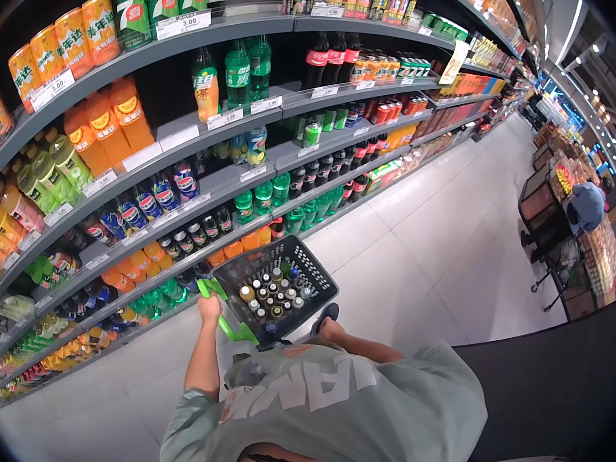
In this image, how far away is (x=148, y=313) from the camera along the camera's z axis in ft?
3.612

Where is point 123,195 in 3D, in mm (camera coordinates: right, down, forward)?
(-515, -99, 510)

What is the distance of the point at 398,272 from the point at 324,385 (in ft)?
5.214

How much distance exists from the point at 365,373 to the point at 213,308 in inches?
18.62

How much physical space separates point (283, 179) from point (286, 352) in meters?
0.772

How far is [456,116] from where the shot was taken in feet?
5.779

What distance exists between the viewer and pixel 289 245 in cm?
122.0

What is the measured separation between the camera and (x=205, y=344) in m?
0.495

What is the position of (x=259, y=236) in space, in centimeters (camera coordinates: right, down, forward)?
(-26.4, 3.2, 127.4)

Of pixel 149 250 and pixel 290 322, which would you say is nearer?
pixel 149 250

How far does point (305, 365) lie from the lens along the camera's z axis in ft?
1.089

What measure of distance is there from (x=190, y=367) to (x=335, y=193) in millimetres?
1257

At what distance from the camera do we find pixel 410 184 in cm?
218.0

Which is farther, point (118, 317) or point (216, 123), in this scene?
point (118, 317)

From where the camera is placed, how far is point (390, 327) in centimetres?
151.5

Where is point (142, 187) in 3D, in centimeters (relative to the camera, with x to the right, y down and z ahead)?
(-46.9, -12.2, 54.4)

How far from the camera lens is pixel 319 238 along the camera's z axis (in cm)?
179.3

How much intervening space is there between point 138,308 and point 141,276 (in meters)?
0.315

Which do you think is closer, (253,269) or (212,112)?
(212,112)

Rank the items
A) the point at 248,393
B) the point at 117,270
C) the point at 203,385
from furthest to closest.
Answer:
the point at 117,270, the point at 203,385, the point at 248,393

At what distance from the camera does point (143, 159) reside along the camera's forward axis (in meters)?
0.455

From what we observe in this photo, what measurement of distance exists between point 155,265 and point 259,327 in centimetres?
65.8

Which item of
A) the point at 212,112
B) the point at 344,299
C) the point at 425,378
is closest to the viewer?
the point at 425,378
